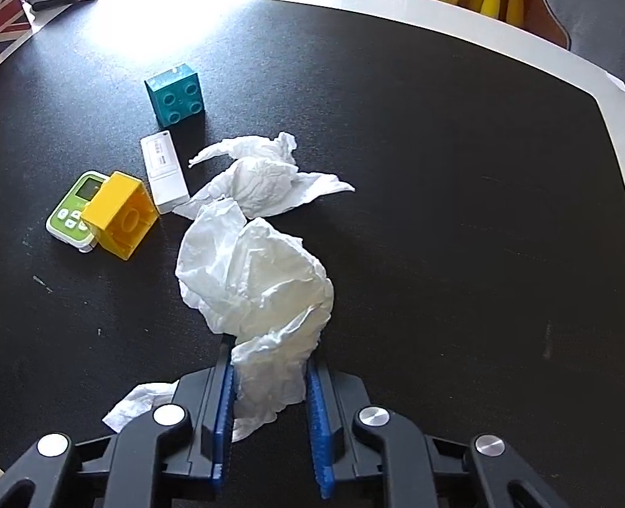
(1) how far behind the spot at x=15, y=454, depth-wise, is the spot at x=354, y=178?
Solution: 8.9 centimetres
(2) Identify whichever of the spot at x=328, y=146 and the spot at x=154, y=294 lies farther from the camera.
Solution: the spot at x=328, y=146
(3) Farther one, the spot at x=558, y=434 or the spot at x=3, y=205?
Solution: the spot at x=3, y=205
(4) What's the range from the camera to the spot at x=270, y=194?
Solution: 18.6 centimetres
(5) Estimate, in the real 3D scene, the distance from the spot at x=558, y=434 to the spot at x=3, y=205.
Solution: 35.9 centimetres
